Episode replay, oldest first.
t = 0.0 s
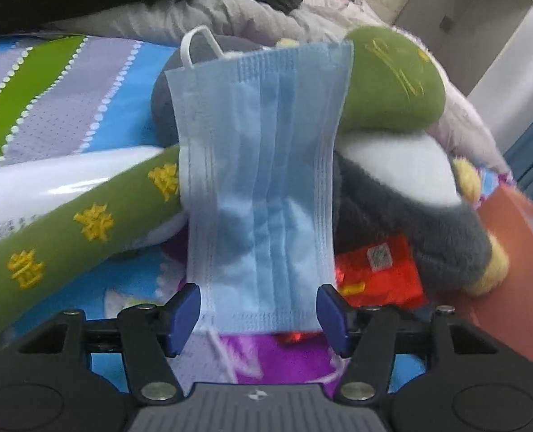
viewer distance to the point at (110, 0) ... 11 inches
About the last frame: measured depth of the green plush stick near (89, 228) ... 5 inches
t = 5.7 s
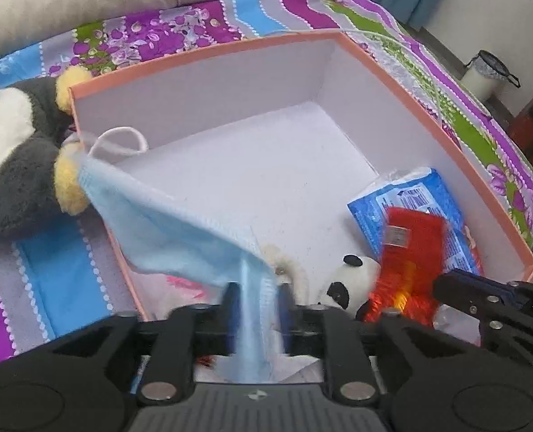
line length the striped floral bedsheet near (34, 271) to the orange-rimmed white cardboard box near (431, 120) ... 17 inches
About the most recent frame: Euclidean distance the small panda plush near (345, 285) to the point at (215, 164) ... 8 inches
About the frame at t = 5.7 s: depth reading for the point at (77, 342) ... 3 inches
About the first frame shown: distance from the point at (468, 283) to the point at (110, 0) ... 17 inches
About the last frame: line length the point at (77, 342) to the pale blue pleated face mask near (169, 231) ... 3 inches
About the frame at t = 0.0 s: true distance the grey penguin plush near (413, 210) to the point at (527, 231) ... 5 inches
